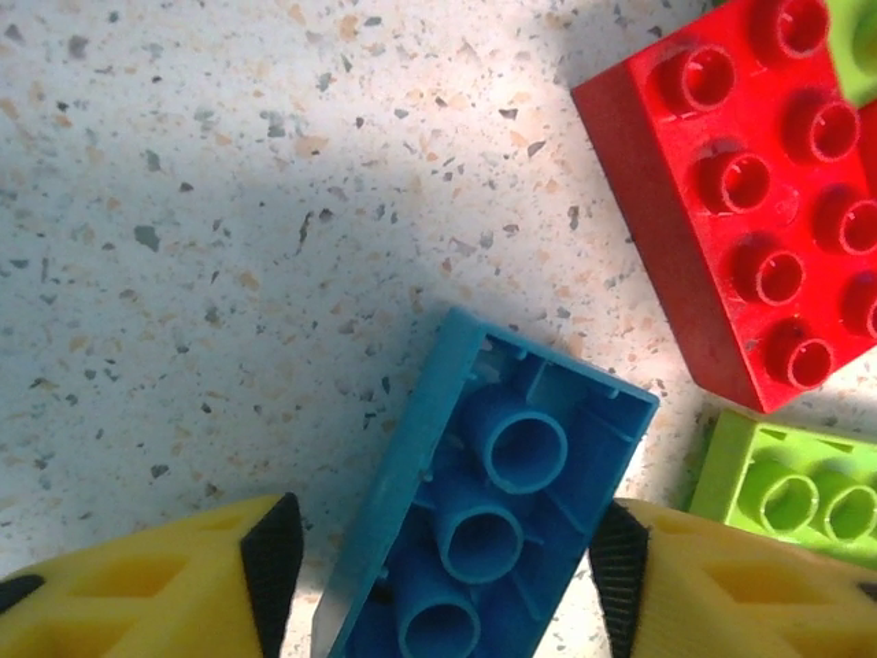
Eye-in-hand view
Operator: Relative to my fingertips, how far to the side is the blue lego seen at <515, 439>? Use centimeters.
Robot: Approximately 1.2 cm to the right.
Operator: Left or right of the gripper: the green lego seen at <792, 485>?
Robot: Looks like right.
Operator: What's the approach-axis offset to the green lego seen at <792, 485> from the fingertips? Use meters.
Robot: 0.015 m in the pointing direction.
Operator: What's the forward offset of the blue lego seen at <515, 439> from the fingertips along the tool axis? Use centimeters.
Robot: 0.5 cm or so.
